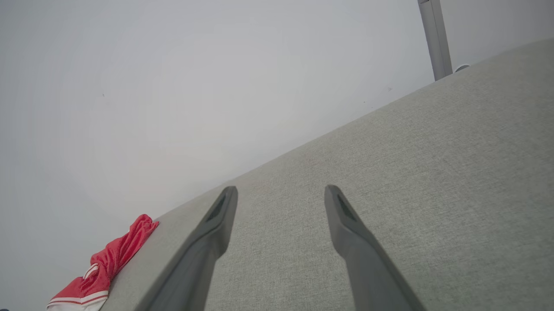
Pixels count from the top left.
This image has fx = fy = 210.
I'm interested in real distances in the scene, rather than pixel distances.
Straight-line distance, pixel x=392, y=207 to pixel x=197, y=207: 41.6 cm.
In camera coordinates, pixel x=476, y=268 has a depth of 14.9 cm.
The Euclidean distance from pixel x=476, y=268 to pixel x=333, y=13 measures 50.0 cm.
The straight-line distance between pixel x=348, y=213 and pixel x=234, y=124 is 55.8 cm.
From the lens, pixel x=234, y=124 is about 61.3 cm away.
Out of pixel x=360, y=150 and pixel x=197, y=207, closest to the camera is pixel x=360, y=150.
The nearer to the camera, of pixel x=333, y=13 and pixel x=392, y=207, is pixel x=392, y=207.
